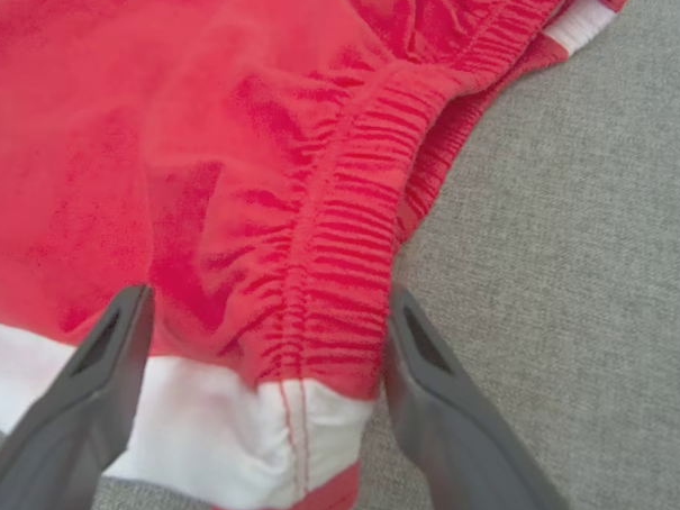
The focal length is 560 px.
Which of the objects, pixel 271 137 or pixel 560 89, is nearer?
pixel 271 137

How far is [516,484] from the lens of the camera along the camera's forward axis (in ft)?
0.228

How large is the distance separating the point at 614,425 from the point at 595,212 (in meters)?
0.054

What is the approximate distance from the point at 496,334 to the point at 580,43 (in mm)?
103

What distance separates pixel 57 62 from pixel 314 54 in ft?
0.353

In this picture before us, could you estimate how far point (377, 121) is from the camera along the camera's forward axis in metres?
0.125

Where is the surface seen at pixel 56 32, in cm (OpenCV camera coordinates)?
(-10.6, -8.4, 19.2)

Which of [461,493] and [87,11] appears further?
[87,11]

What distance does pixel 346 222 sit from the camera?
0.366 ft

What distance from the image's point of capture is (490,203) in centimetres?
15.4

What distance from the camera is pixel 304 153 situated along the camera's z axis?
0.402 feet

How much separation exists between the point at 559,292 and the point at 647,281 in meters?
0.022

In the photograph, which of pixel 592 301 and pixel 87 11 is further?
pixel 87 11

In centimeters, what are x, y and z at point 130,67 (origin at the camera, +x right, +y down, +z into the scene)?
(-7.2, -6.5, 18.1)

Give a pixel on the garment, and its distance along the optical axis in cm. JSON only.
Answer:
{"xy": [192, 96], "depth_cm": 13.6}

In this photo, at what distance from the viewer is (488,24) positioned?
0.547ft

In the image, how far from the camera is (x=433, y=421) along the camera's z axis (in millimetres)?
80

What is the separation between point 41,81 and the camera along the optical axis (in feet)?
0.599
